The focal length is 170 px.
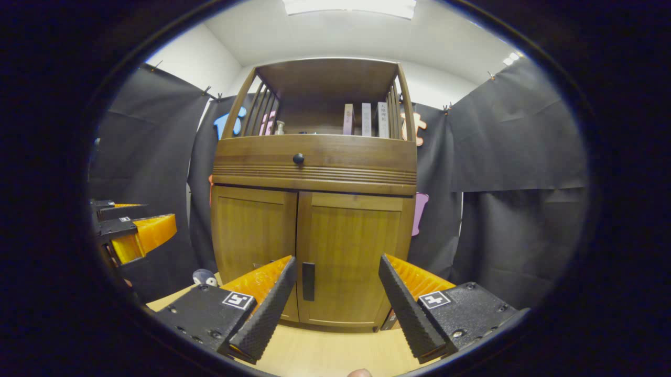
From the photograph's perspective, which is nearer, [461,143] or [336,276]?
[336,276]

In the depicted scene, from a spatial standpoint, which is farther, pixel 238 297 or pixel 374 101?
pixel 374 101

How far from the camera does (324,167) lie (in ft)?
1.25

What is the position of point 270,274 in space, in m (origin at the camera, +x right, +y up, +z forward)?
(-0.051, -0.071, 0.108)

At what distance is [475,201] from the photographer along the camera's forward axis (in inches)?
28.55

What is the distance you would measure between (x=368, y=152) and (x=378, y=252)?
26.8cm

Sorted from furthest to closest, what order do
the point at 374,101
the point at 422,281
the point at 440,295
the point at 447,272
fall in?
the point at 447,272 → the point at 374,101 → the point at 422,281 → the point at 440,295

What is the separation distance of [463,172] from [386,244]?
864 mm

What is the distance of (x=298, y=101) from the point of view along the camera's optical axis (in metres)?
0.82

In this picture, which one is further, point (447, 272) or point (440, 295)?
point (447, 272)

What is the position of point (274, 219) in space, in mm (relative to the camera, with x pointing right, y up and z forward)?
(-151, -74, 381)

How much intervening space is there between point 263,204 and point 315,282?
10.23 inches

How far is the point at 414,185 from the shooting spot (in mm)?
367

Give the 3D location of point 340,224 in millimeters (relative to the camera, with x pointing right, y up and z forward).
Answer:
(8, -83, 374)

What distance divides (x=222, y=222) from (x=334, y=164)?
1.166ft

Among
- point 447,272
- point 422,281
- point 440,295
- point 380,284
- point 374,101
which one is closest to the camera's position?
point 440,295

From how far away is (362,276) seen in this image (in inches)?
14.43

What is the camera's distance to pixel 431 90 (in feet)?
3.42

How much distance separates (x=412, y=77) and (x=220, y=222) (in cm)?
177.2

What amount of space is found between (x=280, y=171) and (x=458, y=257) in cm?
119.5

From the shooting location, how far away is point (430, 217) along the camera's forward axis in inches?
38.31

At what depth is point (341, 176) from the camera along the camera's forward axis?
0.38 metres

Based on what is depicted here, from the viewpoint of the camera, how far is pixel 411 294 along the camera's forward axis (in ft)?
0.26
